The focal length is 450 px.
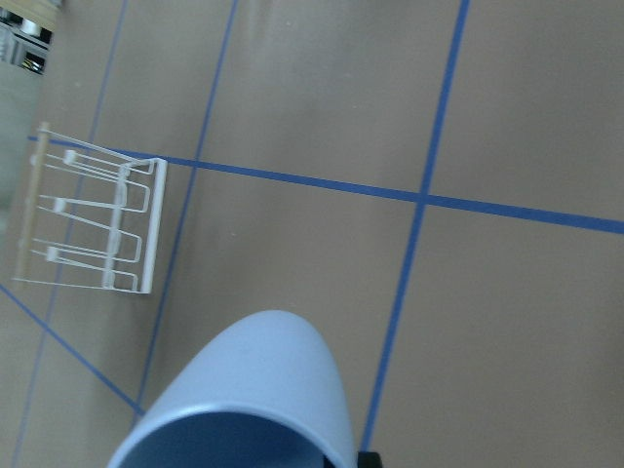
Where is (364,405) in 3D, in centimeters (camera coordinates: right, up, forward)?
(5.2, -17.2, 44.7)

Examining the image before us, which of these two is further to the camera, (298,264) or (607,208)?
(298,264)

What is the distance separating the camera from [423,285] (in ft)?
1.41

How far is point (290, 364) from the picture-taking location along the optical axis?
0.482 ft

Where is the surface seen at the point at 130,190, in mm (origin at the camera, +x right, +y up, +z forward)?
(-310, 71, 766)

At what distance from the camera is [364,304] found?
0.47m

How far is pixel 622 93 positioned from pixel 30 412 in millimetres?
1033

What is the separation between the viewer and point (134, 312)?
0.71 m

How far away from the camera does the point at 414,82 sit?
0.47 meters

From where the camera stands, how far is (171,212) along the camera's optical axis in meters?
0.69

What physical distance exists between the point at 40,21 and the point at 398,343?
4.087 feet

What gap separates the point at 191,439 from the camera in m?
0.15

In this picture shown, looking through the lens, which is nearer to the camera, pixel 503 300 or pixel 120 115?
pixel 503 300

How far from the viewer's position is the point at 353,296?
475 millimetres

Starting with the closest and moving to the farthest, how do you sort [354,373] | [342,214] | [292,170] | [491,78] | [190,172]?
1. [491,78]
2. [354,373]
3. [342,214]
4. [292,170]
5. [190,172]

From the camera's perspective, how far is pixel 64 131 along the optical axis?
3.177 feet

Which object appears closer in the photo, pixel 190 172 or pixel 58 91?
pixel 190 172

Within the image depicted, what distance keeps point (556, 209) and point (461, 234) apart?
0.08m

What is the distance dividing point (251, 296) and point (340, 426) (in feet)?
1.43

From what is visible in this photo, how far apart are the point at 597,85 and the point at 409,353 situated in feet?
0.93

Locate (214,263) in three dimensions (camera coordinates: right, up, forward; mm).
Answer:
(-133, -43, 613)

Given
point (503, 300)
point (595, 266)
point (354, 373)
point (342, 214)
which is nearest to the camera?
point (595, 266)

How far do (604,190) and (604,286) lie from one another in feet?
0.25
